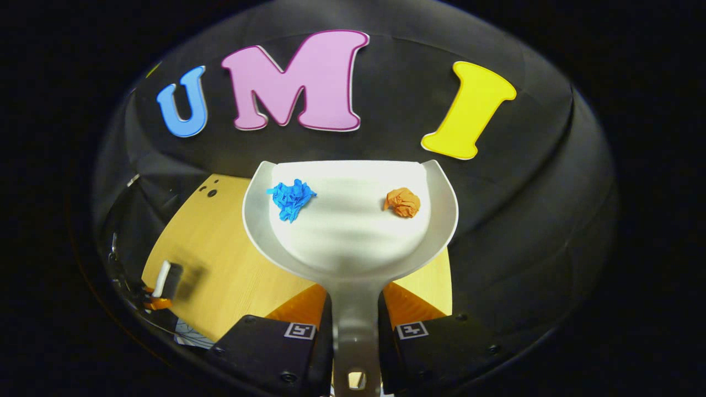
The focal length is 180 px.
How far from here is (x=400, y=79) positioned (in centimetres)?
21.8

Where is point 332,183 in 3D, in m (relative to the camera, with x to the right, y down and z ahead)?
(-0.023, -0.024, 0.192)

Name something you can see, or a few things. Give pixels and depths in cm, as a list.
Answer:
- dustpan [347,242]: 16.4 cm

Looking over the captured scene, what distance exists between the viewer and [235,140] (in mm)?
409

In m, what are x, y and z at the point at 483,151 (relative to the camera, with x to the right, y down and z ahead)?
(0.290, -0.131, 0.301)

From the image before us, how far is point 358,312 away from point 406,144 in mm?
356

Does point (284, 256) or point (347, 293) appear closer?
point (347, 293)

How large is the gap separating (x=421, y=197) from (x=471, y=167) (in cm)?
28.8

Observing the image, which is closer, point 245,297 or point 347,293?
point 347,293

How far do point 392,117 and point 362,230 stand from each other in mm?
257

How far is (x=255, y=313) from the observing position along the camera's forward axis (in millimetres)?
300

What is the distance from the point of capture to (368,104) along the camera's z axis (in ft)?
0.909

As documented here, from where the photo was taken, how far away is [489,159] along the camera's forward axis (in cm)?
31.2

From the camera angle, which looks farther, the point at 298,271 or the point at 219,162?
the point at 219,162

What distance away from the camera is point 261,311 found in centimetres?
31.0

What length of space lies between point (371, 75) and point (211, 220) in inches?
27.03

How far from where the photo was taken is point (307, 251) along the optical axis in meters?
0.157

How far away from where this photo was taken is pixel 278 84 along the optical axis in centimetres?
25.1
